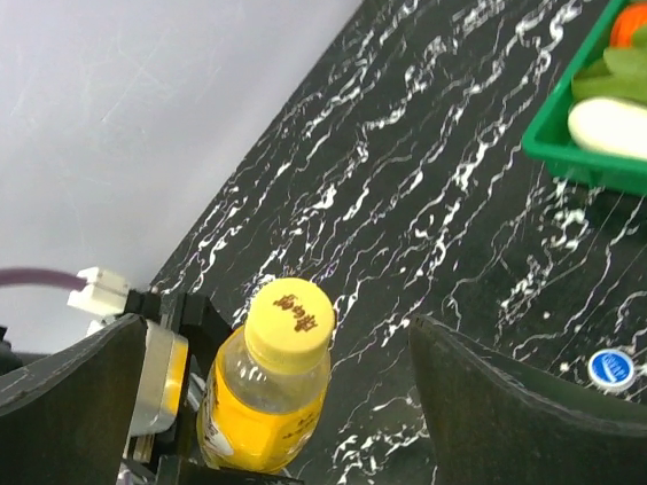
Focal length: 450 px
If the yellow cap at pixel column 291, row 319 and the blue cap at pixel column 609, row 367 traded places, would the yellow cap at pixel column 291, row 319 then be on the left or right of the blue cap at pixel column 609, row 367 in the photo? right
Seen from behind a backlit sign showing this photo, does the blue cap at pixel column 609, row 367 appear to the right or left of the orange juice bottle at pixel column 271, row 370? left
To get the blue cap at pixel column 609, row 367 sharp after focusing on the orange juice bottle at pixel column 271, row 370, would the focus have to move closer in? no
